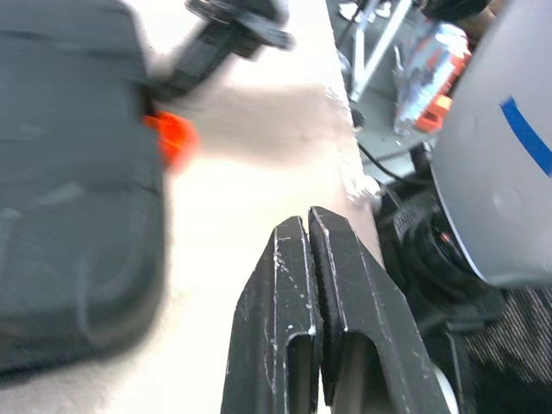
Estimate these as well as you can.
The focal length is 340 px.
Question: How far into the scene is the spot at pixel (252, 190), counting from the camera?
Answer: 24.0 cm

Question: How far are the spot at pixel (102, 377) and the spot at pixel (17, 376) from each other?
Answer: 3.3 cm

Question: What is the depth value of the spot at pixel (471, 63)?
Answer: 21.8 cm

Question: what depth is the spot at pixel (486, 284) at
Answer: 23.8 cm

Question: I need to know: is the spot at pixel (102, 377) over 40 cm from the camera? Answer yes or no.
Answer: no

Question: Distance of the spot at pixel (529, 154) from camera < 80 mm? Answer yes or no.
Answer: no

